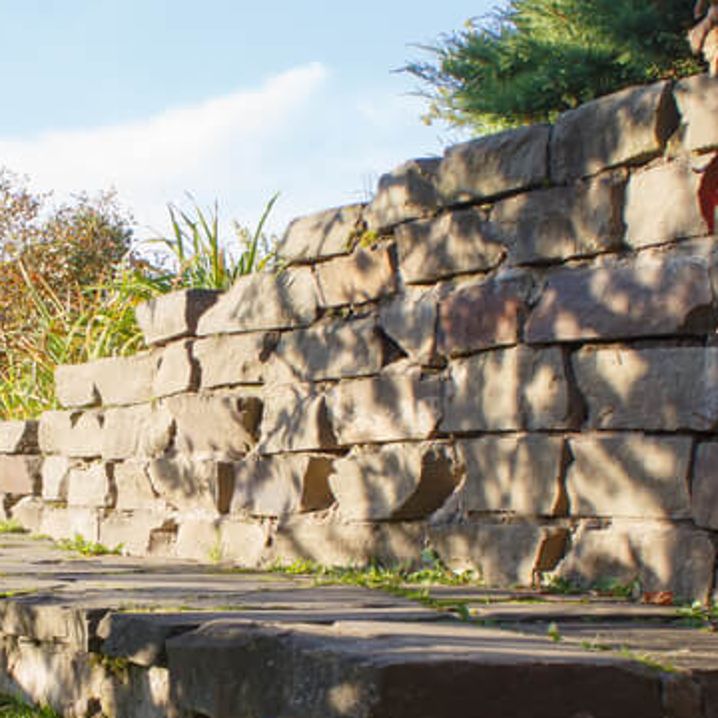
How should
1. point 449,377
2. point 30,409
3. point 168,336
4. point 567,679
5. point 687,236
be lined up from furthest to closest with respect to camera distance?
point 30,409
point 168,336
point 449,377
point 687,236
point 567,679

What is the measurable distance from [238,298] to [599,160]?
199cm

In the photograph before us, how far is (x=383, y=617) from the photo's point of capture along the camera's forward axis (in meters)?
2.95

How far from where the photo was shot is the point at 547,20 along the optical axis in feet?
25.0

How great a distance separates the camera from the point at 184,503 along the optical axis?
5.52 m

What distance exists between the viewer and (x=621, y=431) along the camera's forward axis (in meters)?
3.64

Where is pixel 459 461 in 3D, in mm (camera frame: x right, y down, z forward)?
(350, 360, 4182)

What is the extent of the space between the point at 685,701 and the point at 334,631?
0.75 meters

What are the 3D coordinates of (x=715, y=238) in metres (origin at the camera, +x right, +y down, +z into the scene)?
(1.00, -0.33, 3.46)

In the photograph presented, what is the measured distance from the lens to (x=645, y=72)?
23.8 ft

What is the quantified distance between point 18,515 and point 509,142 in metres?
4.31

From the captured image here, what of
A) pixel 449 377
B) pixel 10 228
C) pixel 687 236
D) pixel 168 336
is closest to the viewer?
pixel 687 236

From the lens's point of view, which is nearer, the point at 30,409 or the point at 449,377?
the point at 449,377

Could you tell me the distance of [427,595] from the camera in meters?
3.54

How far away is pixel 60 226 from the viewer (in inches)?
571

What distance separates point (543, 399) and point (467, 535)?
57 cm

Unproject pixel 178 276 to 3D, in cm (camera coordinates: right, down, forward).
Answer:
(-103, -46, 689)

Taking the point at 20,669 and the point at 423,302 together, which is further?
the point at 423,302

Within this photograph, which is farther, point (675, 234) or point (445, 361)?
point (445, 361)

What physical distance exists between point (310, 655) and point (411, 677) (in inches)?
11.0

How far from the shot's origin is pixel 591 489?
12.1 ft

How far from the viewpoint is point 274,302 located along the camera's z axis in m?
5.07

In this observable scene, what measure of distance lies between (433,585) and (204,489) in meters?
1.72
